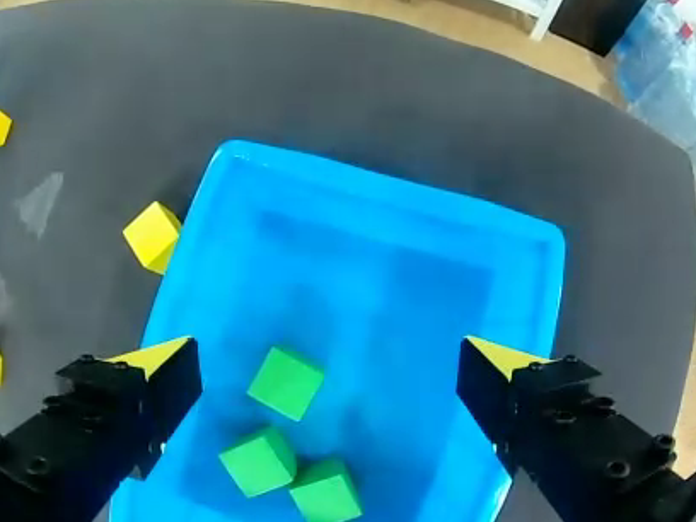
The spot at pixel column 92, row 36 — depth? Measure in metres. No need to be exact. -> 0.27 m
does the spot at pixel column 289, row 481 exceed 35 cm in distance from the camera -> no
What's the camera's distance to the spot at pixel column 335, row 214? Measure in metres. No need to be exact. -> 0.20 m
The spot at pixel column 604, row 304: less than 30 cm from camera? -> yes
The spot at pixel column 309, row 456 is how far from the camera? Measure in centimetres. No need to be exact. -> 19 cm
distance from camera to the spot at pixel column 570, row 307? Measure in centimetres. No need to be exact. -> 21 cm
